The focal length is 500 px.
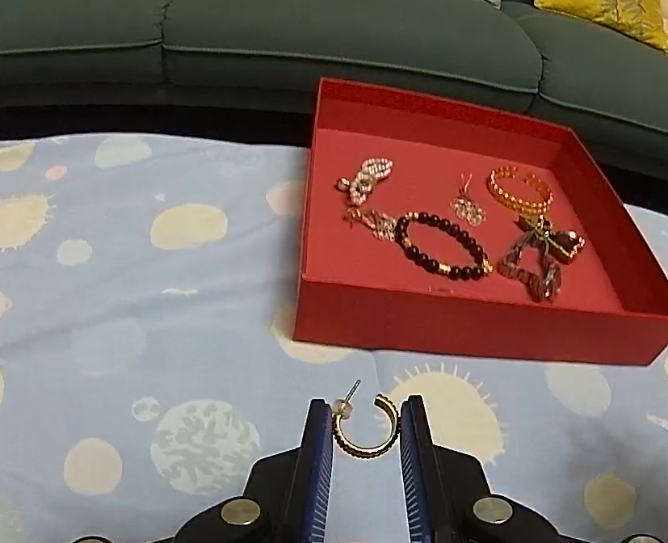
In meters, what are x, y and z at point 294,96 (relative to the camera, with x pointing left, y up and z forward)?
(0.074, 0.315, 0.866)

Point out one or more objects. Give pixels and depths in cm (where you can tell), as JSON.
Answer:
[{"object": "red tray", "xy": [481, 334], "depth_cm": 25.8}, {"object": "gold hoop earring", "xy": [365, 427]}]

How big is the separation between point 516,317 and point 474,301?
0.03 metres

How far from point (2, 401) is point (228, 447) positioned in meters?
0.12

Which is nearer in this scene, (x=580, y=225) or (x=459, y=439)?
(x=459, y=439)

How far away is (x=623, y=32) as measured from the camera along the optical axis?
1.04 m

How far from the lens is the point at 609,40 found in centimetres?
95.3

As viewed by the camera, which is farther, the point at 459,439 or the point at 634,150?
the point at 634,150

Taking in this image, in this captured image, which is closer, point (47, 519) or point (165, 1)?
point (47, 519)

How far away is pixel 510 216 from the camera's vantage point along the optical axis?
384 millimetres

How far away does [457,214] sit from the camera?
372 millimetres

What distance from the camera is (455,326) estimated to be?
0.829 ft

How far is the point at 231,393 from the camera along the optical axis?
0.779 feet

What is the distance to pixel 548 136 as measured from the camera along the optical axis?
1.397 feet

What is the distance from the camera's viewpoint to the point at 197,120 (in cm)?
105.7

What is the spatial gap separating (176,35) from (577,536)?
884mm

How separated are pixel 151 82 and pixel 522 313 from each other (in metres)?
0.83

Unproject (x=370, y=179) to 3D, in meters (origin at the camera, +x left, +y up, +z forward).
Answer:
(-0.026, 0.068, 0.365)
